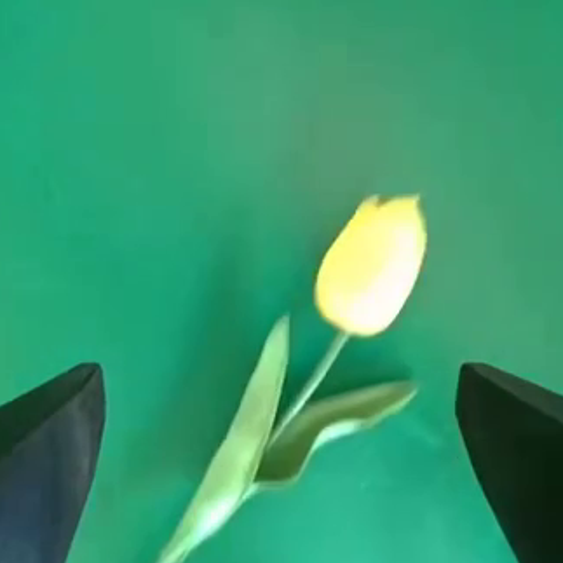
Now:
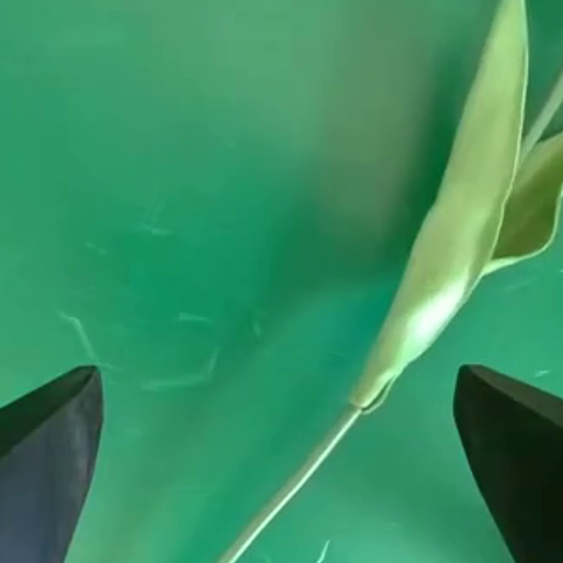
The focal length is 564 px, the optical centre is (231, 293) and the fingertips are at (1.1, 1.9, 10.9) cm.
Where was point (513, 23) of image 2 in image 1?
[278, 345]
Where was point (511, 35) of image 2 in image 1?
[276, 352]
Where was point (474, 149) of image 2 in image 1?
[247, 415]
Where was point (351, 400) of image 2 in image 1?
[156, 562]
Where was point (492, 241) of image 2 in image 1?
[253, 471]
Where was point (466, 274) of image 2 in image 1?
[238, 490]
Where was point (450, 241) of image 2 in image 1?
[230, 467]
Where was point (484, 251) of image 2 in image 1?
[248, 476]
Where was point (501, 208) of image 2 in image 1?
[259, 452]
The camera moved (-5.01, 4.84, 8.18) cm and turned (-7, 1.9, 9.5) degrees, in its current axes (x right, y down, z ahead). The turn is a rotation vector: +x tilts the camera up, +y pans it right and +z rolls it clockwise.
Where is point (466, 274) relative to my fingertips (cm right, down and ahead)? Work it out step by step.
Match in image 1: (238, 490)
Lens distortion: small
With the camera's turn undone = (238, 490) rotated by (7, -1.9, -9.5) degrees = (245, 414)
Shift in x = 245 - 466 = -221 px
Pixels from centre = 245 - 231 = 14 px
Depth = (focal length · move right - pixels from centre · move ahead) / shift = (564 · (-5.01) - 14 · 8.18) / (-221) = (-2825.64 - 114.52) / (-221) = -2940.16 / (-221) = 13.3 cm
Right of the camera = (x - centre x) · depth / focal length = (466 - 231) · 13.3 / 564 = 5.5 cm
Down from the camera = (y - centre y) · depth / focal length = (274 - 293) · 13.3 / 564 = -0.4 cm
From the fingertips = (right, down, depth) - fingertips = (5.5, -0.4, 13.3) - (1.1, 1.9, 10.9) = (4.4, -2.3, 2.4) cm
Between the fingers? no
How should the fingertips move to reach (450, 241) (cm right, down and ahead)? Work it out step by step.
Match in image 1: (230, 467)
Lens distortion: small
With the camera's turn undone = (230, 467) rotated by (7, -1.9, -9.5) degrees = (234, 394)
Shift in x = 234 - 450 = -216 px
Pixels from centre = 234 - 231 = 3 px
Depth = (focal length · move right - pixels from centre · move ahead) / shift = (564 · (-5.01) - 3 · 8.18) / (-216) = (-2825.64 - 24.54) / (-216) = -2850.18 / (-216) = 13.2 cm
Right of the camera = (x - centre x) · depth / focal length = (450 - 231) · 13.2 / 564 = 5.1 cm
Down from the camera = (y - centre y) · depth / focal length = (241 - 293) · 13.2 / 564 = -1.2 cm
From the fingertips = (right, down, depth) - fingertips = (5.1, -1.2, 13.2) - (1.1, 1.9, 10.9) = (4.0, -3.1, 2.3) cm
Between the fingers? no
